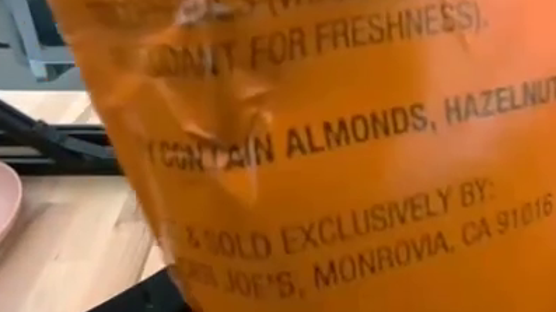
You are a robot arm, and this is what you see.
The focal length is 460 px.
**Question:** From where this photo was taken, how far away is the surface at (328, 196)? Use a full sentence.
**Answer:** From where the picture was taken, the surface at (328, 196) is about 5.2 centimeters away.

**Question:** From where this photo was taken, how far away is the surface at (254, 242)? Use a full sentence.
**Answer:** From where the picture was taken, the surface at (254, 242) is about 5.4 centimeters away.

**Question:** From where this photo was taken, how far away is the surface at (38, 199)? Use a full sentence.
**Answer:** From where the picture was taken, the surface at (38, 199) is about 52.9 centimeters away.

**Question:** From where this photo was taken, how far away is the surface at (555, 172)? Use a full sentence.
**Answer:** From where the picture was taken, the surface at (555, 172) is about 5.6 centimeters away.

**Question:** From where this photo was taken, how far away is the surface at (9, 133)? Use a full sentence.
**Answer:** From where the picture was taken, the surface at (9, 133) is about 50.0 centimeters away.

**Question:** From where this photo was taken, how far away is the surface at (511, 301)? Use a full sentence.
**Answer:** From where the picture was taken, the surface at (511, 301) is about 5.9 centimeters away.

